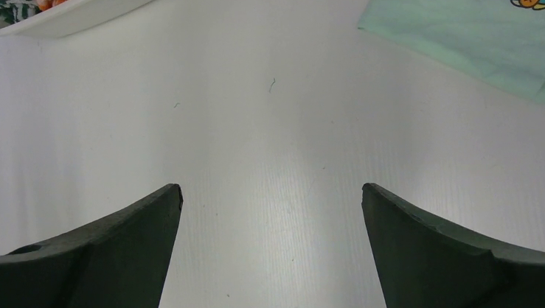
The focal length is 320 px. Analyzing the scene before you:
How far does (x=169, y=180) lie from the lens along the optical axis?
42.1 centimetres

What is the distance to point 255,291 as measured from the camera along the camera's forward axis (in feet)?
1.219

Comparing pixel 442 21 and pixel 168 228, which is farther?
pixel 442 21

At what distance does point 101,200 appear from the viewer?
46.7 centimetres

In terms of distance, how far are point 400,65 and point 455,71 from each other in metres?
0.050

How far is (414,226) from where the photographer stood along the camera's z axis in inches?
3.69

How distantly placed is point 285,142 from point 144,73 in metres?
0.229

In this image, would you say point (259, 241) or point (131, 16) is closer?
point (259, 241)

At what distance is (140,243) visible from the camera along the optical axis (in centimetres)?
10.4

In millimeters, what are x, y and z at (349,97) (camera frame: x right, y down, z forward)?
(82, -59, 335)

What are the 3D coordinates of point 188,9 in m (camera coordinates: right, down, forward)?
(-0.109, -0.189, 0.414)

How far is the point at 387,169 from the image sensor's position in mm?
319

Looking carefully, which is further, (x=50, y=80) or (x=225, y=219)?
(x=50, y=80)

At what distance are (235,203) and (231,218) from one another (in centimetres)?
1.9

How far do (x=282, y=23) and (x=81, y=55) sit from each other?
0.329 m

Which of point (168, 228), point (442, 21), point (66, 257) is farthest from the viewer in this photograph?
point (442, 21)

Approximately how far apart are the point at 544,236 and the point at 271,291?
268 mm

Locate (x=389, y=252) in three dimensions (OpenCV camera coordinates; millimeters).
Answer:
(42, 35, 114)

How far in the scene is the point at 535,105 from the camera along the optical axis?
0.274 metres

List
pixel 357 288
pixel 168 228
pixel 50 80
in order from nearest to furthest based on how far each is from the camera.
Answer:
pixel 168 228
pixel 357 288
pixel 50 80

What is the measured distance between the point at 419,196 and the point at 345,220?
77 mm

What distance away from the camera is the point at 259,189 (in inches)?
14.64

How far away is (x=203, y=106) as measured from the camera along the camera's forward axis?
1.320 feet
